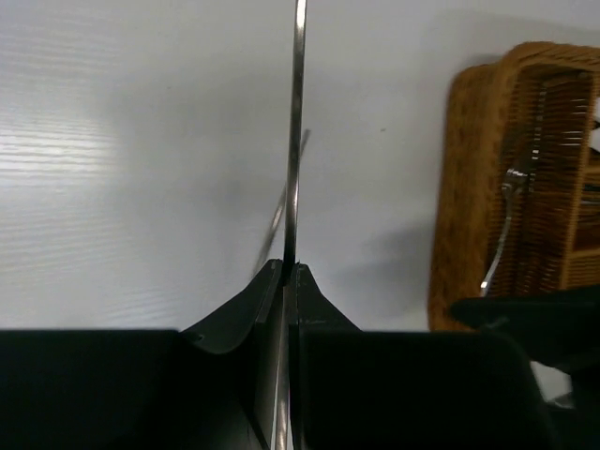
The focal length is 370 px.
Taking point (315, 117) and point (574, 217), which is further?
point (574, 217)

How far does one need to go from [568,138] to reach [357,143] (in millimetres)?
208

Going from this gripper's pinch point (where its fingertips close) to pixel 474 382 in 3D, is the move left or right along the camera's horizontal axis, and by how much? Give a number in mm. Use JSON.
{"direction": "right", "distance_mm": 21}

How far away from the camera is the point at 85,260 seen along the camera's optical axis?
9.27 inches

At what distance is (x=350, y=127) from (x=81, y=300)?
0.230m

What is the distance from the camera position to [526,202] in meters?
0.385

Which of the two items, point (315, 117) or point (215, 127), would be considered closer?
point (215, 127)

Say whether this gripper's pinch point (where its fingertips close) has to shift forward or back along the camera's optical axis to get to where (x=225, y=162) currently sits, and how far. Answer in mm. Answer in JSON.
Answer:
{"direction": "forward", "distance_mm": 110}

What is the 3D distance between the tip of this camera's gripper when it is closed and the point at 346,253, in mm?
175

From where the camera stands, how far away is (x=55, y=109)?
0.695 ft

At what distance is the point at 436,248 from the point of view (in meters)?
0.353

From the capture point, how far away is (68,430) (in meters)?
0.029

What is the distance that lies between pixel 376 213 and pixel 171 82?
19.1 cm

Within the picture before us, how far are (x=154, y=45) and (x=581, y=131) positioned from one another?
36.1 centimetres

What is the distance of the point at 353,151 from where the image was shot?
11.78 inches

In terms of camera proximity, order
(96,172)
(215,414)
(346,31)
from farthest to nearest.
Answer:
(346,31)
(96,172)
(215,414)

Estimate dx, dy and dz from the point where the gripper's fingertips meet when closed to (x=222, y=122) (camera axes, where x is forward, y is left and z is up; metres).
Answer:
(0.103, 0.047, 0.089)

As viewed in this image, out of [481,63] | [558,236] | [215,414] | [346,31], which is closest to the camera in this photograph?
[215,414]

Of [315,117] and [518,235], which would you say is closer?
[315,117]

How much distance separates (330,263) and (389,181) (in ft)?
0.290

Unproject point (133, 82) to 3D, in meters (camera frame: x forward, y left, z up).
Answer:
(0.225, 0.103, 0.090)

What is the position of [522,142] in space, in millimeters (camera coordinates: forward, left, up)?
(368, -225, 87)

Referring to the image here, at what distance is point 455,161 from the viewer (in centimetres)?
32.4

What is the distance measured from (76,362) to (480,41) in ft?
1.284

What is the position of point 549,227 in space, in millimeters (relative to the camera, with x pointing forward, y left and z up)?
(365, -250, 1)

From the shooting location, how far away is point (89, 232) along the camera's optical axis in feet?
0.764

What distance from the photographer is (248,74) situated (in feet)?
0.828
